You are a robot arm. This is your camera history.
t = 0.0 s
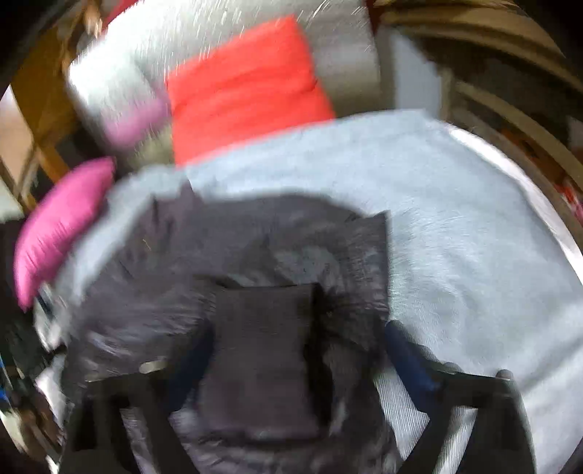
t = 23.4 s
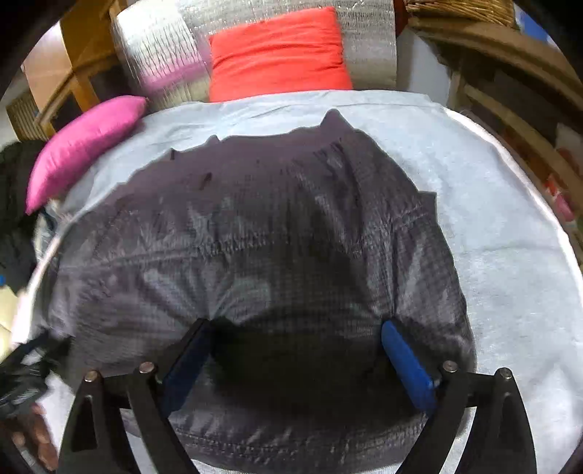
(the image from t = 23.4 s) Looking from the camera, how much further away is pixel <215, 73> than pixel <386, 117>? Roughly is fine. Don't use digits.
One hundred thirty-seven millimetres
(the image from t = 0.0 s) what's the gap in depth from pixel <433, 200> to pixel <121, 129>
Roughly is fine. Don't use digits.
Three hundred fifty-one millimetres
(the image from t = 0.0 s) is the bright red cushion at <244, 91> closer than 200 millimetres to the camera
No
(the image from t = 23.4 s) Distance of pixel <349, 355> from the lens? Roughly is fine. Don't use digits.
One hundred eight millimetres
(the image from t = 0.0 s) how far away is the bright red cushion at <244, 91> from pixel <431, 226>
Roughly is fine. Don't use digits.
Four hundred fifty-one millimetres
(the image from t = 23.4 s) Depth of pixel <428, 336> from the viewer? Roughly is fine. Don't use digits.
One hundred three millimetres
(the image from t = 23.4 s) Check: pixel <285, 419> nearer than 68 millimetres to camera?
No
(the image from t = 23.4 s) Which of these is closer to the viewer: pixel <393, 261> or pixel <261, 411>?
Pixel <261, 411>
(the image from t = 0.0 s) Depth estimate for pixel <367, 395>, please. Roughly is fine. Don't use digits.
Ninety-nine millimetres
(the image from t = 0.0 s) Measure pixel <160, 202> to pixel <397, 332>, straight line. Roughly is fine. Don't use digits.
Three hundred sixty-four millimetres
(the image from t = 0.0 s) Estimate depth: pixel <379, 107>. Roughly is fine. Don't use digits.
Five hundred forty millimetres
